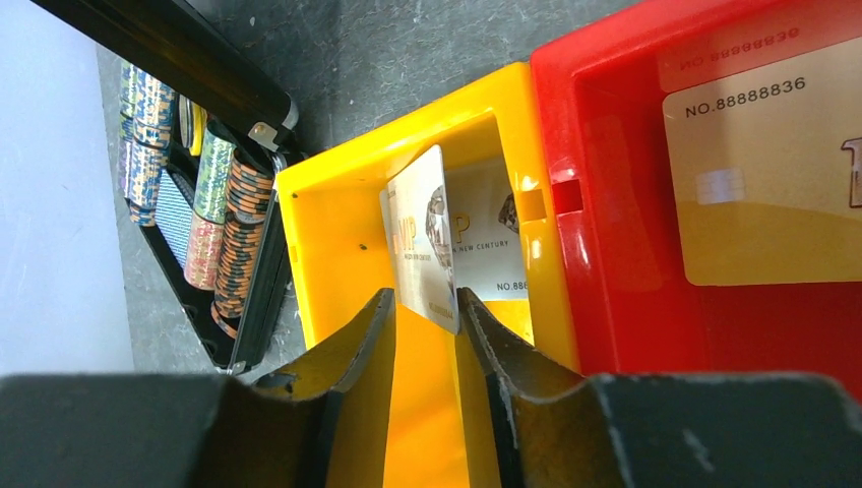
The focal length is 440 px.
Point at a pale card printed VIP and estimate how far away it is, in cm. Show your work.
Position in the image: (764, 126)
Opposite edges: (762, 66), (770, 283)
Span in the image = √((770 − 762)² + (283 − 66)²) = 217 px
True span ≈ 5.4 cm
Distance from the camera = focal length × true span ÷ span in the image = 440 × 5.4 ÷ 217 = 10.9 cm
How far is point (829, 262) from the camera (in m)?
0.103
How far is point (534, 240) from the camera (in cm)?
10.8
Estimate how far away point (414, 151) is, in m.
0.139
